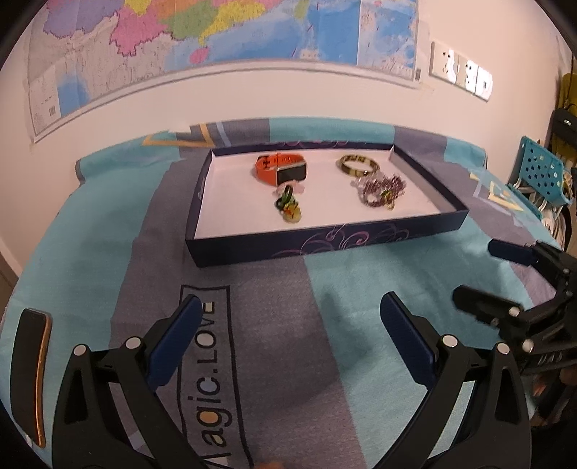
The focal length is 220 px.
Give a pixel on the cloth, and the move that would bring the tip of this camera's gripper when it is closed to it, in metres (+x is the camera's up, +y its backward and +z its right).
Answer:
(361, 325), offset (-0.031, -0.011, 0.050)

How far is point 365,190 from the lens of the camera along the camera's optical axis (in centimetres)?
24.9

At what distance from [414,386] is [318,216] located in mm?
179

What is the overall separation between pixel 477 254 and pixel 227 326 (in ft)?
0.880

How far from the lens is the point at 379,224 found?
0.179 metres

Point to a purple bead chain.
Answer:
(382, 188)

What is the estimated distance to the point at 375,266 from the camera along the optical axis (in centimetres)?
18.1

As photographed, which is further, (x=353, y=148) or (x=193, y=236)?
(x=353, y=148)

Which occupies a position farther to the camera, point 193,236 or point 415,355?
point 193,236

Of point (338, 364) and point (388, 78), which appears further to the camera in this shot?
point (388, 78)

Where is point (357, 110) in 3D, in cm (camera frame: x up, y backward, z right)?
(23.7, -37.1, 13.1)

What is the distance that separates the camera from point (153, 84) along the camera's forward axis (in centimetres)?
27.2

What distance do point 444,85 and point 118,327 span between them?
26.36 inches

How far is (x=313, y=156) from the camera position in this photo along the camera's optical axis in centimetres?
31.6

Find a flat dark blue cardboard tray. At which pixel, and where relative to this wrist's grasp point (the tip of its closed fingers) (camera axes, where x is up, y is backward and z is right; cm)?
(361, 240), offset (2.8, -5.8, 6.3)

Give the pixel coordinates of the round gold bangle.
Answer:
(357, 164)

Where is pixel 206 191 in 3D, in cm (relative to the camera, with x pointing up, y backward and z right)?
(5.0, -24.9, -10.1)

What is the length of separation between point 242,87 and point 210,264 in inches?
12.27

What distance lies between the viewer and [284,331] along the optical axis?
0.454 feet

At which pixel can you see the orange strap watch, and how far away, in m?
(280,170), 0.247 m

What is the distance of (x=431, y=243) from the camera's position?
20.1cm

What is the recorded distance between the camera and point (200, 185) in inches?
8.70
